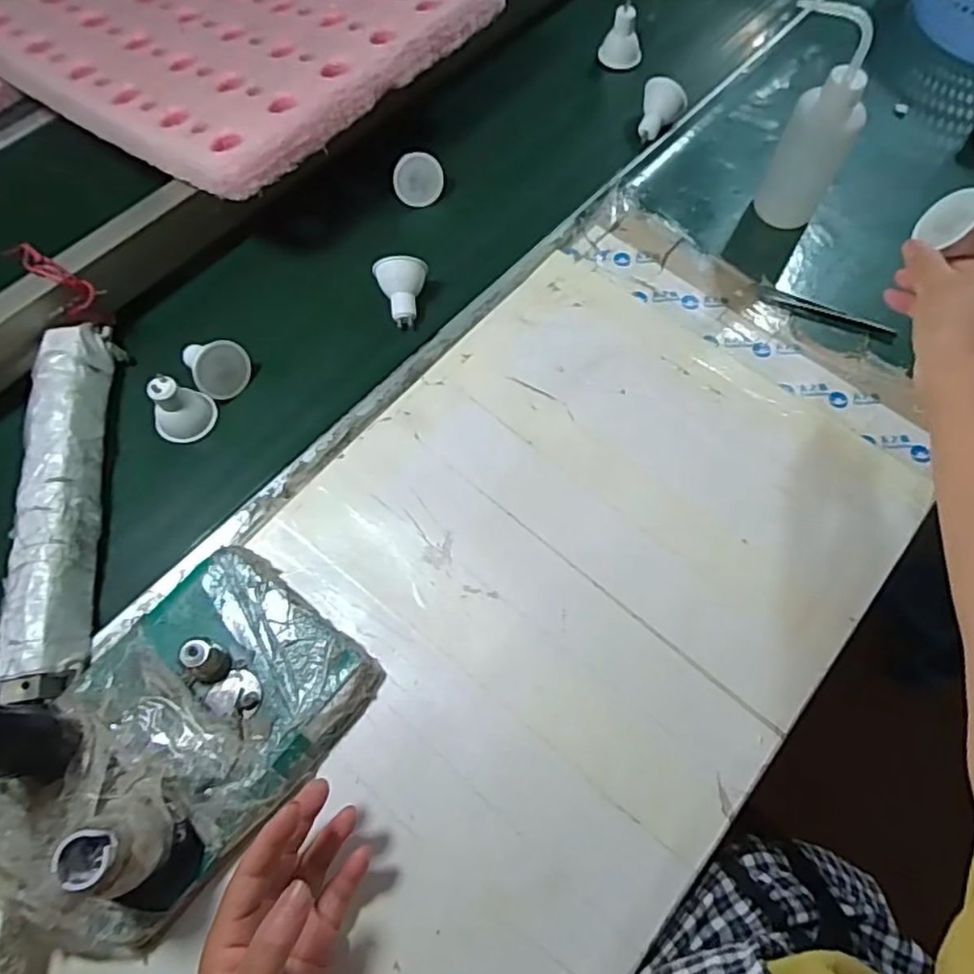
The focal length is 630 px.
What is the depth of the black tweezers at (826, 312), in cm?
58.3
